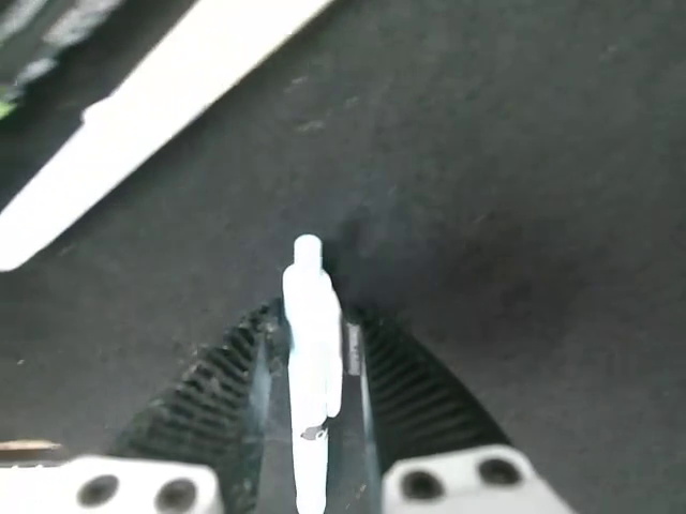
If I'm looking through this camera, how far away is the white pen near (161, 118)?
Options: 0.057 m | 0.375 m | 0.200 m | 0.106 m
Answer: 0.106 m
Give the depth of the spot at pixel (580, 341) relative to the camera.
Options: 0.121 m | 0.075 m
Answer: 0.121 m
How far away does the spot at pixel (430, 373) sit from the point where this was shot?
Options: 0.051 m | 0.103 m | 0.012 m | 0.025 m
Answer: 0.103 m
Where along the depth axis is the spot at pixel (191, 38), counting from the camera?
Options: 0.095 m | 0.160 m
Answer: 0.095 m
